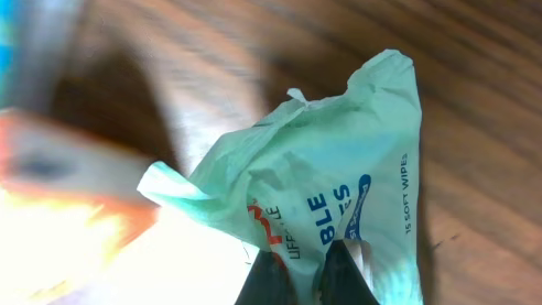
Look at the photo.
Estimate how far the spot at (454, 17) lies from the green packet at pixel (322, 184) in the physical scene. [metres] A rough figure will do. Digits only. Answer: 0.07
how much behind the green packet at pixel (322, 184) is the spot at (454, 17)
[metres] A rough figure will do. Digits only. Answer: 0.02
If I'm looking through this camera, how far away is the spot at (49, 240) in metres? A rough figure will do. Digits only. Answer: 0.10
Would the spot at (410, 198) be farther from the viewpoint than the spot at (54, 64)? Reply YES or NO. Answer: NO.
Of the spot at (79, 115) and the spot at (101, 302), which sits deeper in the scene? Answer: spot at (101, 302)
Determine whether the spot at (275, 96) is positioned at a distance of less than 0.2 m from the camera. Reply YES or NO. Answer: YES.
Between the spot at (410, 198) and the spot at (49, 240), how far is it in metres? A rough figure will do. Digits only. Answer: 0.10
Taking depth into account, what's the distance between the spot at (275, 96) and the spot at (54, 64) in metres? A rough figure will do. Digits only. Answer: 0.08
